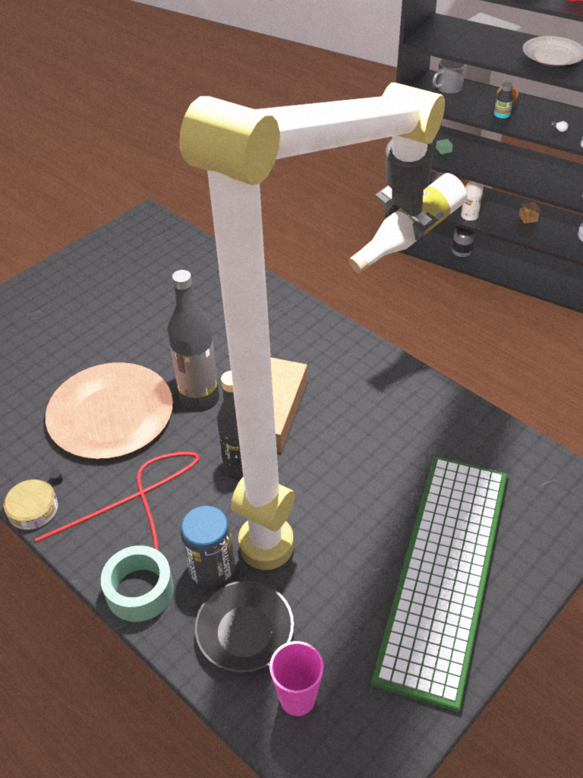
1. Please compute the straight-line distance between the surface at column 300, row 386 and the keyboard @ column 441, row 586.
0.46 m
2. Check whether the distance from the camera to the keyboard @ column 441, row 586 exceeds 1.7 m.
no
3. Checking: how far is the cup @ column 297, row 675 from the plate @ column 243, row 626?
0.12 m
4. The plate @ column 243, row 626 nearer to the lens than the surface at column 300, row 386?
yes
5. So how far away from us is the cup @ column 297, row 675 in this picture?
1.22 m
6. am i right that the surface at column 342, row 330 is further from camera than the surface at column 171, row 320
yes
